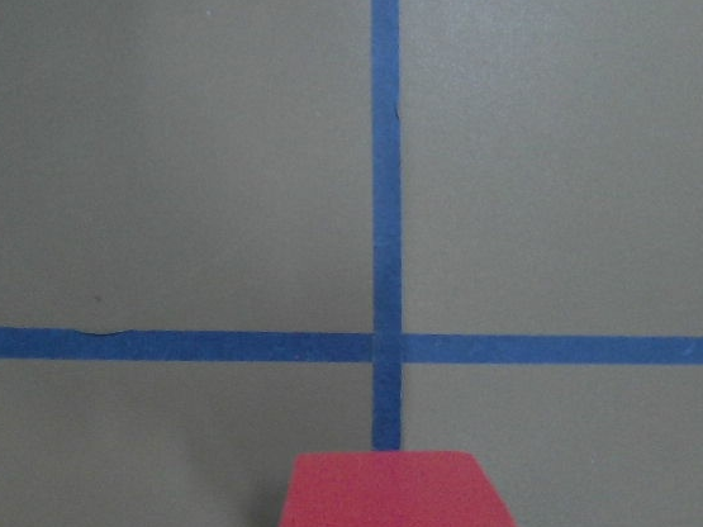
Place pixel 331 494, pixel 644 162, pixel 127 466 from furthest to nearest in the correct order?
1. pixel 644 162
2. pixel 127 466
3. pixel 331 494

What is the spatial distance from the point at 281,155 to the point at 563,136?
101 mm

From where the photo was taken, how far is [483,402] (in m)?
0.205

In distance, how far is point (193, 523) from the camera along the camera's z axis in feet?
0.639

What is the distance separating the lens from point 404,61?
208 millimetres

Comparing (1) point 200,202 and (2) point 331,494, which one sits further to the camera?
(1) point 200,202

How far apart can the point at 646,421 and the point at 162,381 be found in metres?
0.169

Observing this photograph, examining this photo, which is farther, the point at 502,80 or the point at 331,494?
the point at 502,80

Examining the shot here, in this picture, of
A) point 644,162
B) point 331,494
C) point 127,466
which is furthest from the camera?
point 644,162

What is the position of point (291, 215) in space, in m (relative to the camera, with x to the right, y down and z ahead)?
(-0.021, -0.016, 0.202)

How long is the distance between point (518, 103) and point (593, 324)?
0.274 ft

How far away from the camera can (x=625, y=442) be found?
209mm

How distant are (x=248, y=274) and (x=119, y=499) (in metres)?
0.084

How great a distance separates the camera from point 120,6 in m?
0.200

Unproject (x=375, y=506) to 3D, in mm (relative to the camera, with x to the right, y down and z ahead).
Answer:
(6, 56, 137)

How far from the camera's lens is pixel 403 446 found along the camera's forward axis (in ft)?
0.663

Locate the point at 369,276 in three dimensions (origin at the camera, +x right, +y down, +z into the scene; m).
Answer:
(0.006, 0.005, 0.204)

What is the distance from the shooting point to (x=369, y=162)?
205 mm

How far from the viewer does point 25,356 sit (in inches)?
7.57

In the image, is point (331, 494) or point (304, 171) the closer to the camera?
point (331, 494)

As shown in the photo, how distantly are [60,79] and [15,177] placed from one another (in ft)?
0.120

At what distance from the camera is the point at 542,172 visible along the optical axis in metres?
0.211

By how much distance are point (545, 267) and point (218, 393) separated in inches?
4.78
